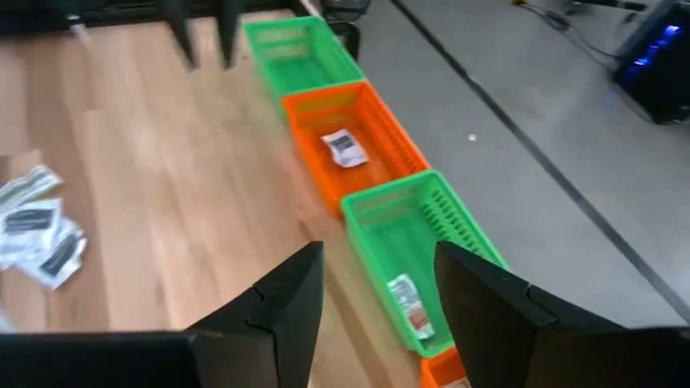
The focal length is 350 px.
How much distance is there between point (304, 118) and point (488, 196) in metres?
1.32

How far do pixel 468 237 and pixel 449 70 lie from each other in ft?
6.41

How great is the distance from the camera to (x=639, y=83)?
217.6 cm

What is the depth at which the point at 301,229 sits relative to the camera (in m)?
0.36

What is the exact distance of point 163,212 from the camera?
350 mm

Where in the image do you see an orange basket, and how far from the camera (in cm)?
(322, 121), 43.9 cm

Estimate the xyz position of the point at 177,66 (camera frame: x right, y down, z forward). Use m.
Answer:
(-0.239, -0.175, 0.475)

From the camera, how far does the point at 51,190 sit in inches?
13.52

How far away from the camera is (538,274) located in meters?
1.38

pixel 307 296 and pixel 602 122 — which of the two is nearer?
pixel 307 296

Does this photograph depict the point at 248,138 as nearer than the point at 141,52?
Yes

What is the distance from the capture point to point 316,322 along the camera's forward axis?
9.1cm

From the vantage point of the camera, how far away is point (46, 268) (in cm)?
30.0

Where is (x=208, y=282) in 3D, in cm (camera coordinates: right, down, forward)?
(-13.1, 8.1, 31.8)

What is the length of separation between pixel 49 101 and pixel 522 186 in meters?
1.68

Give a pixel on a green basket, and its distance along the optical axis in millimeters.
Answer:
[390,232], 375 millimeters

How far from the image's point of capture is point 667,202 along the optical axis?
173.3 cm

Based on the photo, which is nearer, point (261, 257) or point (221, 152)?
point (261, 257)

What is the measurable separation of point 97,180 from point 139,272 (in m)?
0.12
